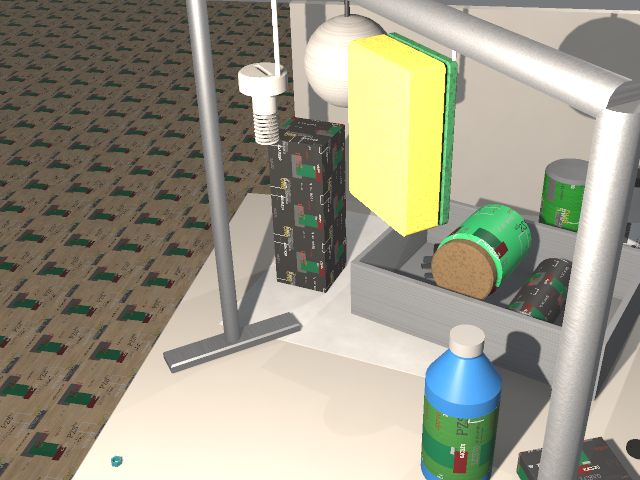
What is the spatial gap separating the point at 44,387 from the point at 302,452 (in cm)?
163.9

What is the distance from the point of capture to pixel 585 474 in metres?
0.73

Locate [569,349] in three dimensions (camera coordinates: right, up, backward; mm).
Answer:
(111, -49, -357)

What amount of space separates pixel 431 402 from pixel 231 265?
11.12 inches

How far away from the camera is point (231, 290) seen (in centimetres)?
89.3

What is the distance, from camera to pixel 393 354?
0.92 metres

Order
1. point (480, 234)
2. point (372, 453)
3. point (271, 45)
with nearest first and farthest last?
point (372, 453)
point (480, 234)
point (271, 45)

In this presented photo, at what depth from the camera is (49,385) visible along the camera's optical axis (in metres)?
2.25

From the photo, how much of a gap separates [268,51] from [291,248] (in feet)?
12.58

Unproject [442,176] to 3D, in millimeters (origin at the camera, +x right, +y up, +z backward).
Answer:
(64, 33, -422)

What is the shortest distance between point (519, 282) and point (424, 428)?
0.35 m

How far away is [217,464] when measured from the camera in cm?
78.8

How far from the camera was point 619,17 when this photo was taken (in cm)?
135.3

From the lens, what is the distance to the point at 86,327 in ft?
8.10

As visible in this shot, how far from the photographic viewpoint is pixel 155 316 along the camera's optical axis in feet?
8.23

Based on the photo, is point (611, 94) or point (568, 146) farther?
point (568, 146)

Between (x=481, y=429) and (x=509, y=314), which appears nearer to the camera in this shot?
(x=481, y=429)
